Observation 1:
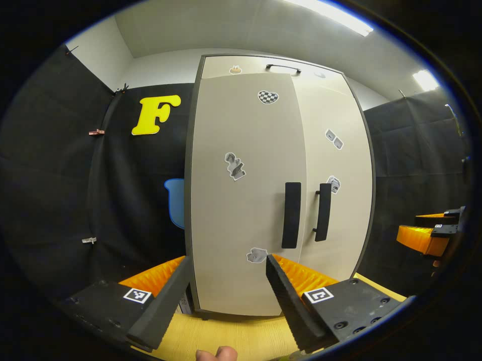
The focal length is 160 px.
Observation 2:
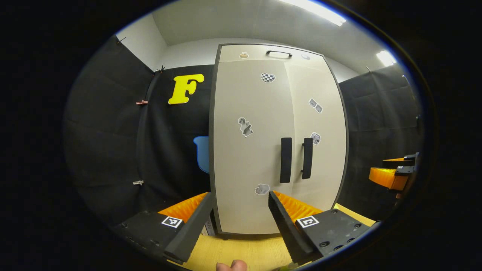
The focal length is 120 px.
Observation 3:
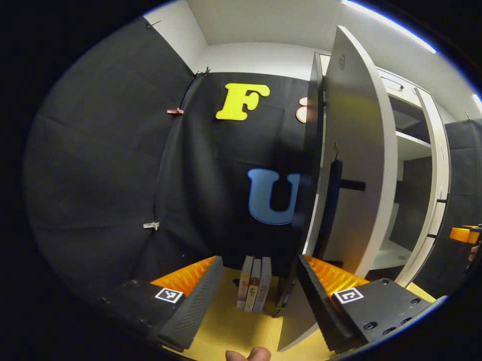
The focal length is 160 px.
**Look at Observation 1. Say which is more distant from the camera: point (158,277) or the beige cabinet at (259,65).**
beige cabinet at (259,65)

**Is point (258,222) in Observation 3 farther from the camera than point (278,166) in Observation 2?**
Yep

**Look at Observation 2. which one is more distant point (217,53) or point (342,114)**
point (217,53)

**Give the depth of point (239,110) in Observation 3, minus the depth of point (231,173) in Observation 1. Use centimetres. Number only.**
54.0

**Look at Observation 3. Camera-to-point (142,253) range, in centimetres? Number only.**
64.8

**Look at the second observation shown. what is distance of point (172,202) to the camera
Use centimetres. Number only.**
75.6

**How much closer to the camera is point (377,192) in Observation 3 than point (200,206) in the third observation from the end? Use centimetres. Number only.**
22.1

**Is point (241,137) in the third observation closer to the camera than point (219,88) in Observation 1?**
Nope

